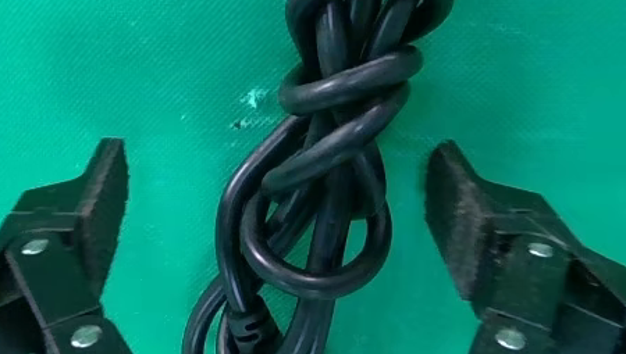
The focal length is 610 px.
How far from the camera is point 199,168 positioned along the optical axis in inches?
7.64

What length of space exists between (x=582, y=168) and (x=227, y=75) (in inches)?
4.33

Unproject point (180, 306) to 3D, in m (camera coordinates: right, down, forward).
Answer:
(-0.047, 0.045, 0.209)

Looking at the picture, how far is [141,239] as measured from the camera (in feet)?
0.663

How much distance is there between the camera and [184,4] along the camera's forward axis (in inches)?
7.08

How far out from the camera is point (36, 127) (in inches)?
7.60

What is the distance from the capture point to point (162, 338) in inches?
8.38

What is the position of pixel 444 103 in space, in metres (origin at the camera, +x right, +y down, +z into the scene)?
(0.038, -0.022, 0.185)

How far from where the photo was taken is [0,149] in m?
0.196

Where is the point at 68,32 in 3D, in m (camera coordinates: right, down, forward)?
(-0.078, -0.046, 0.184)

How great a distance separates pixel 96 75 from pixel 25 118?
30mm

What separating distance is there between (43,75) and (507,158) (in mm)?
148

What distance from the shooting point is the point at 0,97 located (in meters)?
0.191

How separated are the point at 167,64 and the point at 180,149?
2.8cm

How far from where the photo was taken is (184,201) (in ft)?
0.649

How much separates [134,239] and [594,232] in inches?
5.74

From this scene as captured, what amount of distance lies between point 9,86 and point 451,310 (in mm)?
162

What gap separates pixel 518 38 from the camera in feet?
0.587
